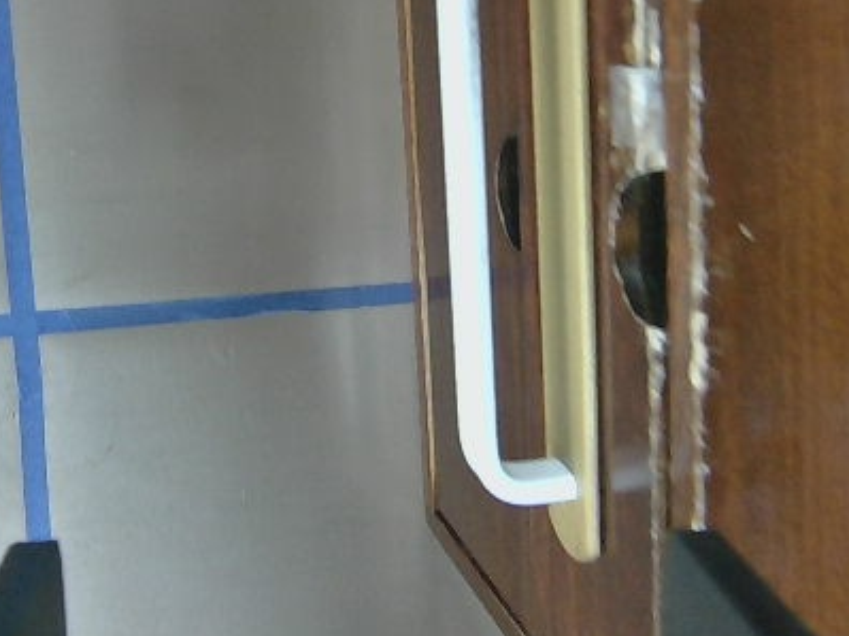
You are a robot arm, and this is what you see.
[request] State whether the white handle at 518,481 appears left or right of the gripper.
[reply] right
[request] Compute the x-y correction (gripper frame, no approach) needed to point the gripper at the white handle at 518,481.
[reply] right by 5.5cm and down by 3.6cm
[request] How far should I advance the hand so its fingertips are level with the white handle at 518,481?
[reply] ~12.0cm
